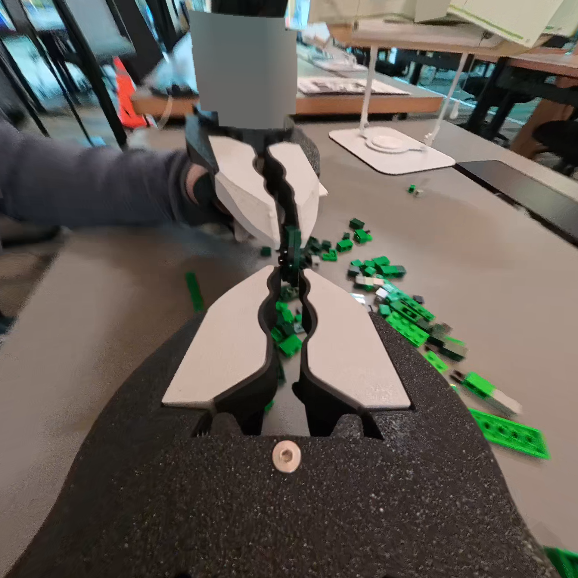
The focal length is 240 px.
Give me the range from the camera to the flat green plate at pixel (510, 434). -> 15.2 cm
Along the viewing direction, how far away is the spot at (438, 82)? -> 324.7 cm
Need the closer of the spot at (56, 128) and the spot at (479, 227) to the camera. -> the spot at (479, 227)
I need to know: is the spot at (10, 340) over 40 cm from the camera? (yes/no) -> no
What is the true 3D distance from the spot at (10, 340) to the flat green plate at pixel (510, 434)? -> 35.8 cm
the depth at the spot at (438, 300)? -> 23.0 cm
Tell me the distance from the camera to the spot at (417, 392). -> 6.6 cm
